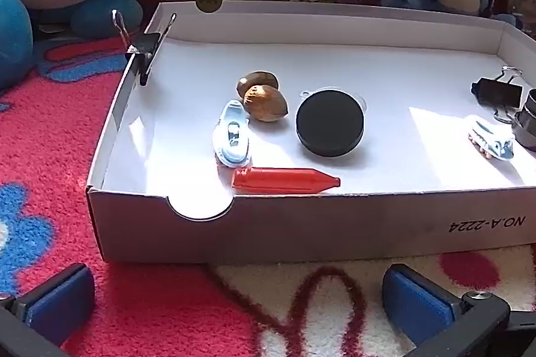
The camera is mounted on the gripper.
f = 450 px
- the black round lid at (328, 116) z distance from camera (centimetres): 21
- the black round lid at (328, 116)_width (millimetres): 33
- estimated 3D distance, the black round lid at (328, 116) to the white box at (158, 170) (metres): 0.08
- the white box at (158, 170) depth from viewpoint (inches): 8
